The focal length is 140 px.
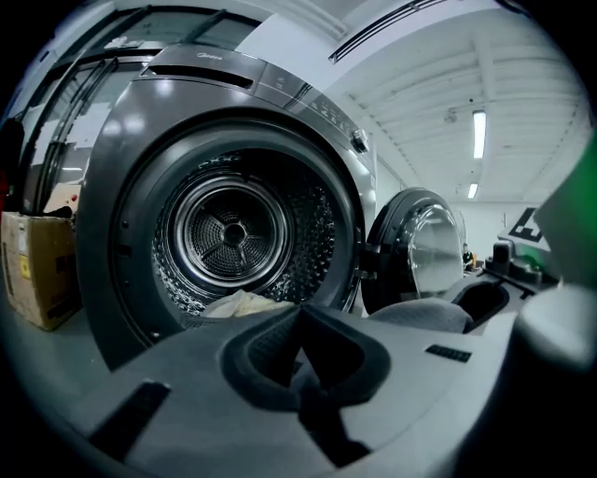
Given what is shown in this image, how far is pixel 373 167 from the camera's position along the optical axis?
1.211 ft

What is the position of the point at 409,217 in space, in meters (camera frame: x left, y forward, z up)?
(-0.279, 0.300, 0.050)

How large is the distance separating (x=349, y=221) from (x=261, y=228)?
47.4 cm

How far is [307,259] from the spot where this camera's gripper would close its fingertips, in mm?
517

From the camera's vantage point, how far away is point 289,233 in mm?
698

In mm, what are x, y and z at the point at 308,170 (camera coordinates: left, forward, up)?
(-17, 260, 132)

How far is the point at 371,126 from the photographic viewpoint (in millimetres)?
1881

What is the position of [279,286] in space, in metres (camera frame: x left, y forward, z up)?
(0.099, 0.672, -0.241)

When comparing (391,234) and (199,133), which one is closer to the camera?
(199,133)

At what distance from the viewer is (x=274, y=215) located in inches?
27.68

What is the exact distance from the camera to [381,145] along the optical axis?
2207 millimetres

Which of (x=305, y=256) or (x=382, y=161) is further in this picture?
(x=382, y=161)

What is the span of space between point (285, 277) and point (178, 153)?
634 mm

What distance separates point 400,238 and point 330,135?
27.8cm

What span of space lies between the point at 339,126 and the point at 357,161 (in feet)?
0.306

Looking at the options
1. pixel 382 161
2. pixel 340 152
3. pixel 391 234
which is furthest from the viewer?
pixel 382 161

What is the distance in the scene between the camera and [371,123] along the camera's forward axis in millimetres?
1844

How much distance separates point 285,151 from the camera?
217 mm

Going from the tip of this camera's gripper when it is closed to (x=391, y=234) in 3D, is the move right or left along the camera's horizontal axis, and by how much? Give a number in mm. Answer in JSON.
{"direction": "right", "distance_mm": 211}

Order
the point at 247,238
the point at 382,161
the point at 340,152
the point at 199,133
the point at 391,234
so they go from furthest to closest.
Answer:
the point at 382,161 → the point at 247,238 → the point at 391,234 → the point at 340,152 → the point at 199,133

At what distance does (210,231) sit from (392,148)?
3.473m

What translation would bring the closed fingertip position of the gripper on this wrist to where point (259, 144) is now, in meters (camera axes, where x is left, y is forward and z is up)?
(0.069, 0.079, 0.197)

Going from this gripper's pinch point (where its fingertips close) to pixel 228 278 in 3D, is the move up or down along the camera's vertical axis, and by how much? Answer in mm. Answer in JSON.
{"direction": "down", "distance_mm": 137}

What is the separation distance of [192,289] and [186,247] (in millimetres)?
174

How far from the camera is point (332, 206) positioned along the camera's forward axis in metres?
0.320

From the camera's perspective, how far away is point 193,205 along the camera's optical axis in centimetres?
49.7

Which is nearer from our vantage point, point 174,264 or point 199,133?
point 199,133
